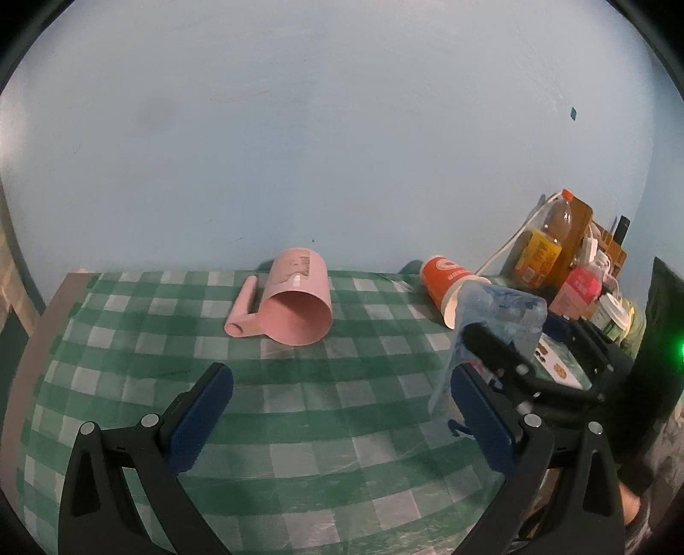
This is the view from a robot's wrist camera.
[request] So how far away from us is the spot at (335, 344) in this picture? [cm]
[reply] That's 28.8 cm.
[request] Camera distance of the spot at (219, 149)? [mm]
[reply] Approximately 252 mm.
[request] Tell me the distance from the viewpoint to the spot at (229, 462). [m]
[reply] I'd say 0.157 m.
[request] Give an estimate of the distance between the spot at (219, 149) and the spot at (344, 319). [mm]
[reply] About 259 mm.
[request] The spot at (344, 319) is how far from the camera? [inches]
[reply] 12.8 in from the camera.
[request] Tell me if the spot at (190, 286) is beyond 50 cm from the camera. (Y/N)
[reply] N.
